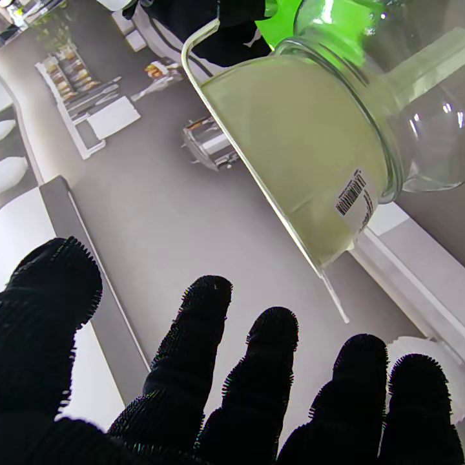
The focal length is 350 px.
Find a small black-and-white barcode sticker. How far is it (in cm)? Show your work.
Location: (355, 204)
Opposite edges: (345, 221), (370, 181)
Size in pixels = sqrt((370 - 345)^2 + (221 - 181)^2) = 47 px
Physical size ≈ 2.0 cm
Distance = focal length * physical size / size in pixels = 350 * 2.0 / 47 = 14.9 cm
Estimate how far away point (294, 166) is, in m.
0.14
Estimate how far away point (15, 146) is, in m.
0.71
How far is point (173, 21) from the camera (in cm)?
36.8
